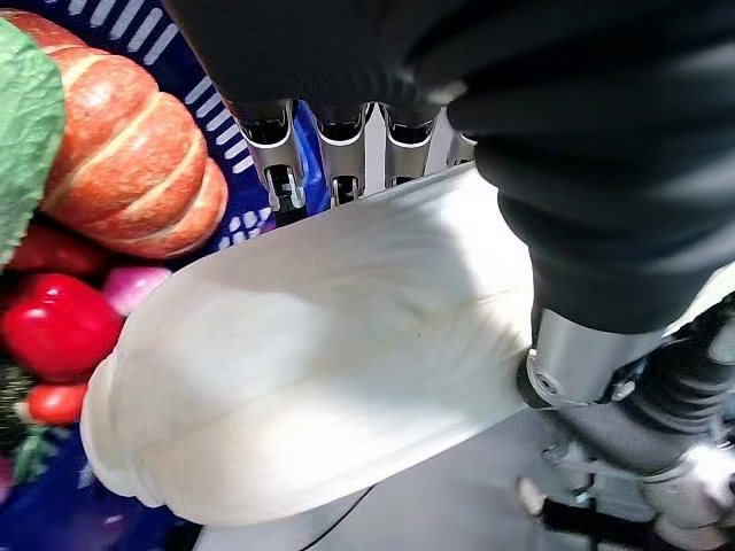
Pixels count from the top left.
point <162, 155> z-depth: 271 mm
point <79, 134> distance from lens: 236 mm
point <47, 132> z distance from camera: 200 mm
distance camera to point <657, 464>: 176 mm
point <657, 464> ↔ point <245, 328> distance: 202 mm
sensor-to-point <245, 328> distance: 109 mm
